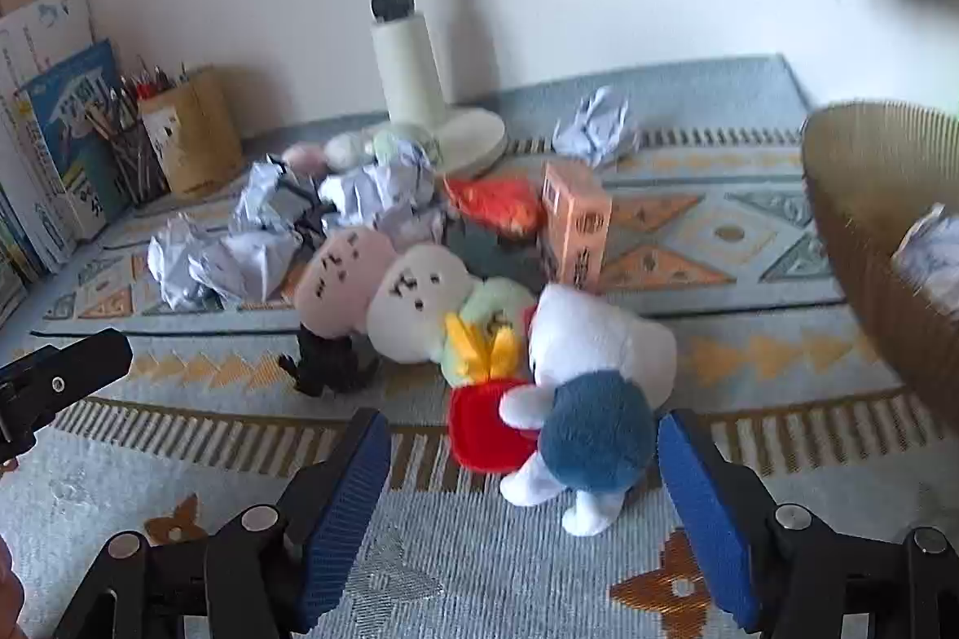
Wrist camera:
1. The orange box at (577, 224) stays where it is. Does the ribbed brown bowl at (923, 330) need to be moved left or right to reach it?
left
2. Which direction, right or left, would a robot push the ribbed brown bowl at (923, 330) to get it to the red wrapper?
left
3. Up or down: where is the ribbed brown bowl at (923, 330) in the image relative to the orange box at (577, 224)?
down
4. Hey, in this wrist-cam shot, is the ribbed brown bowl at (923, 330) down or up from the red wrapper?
down
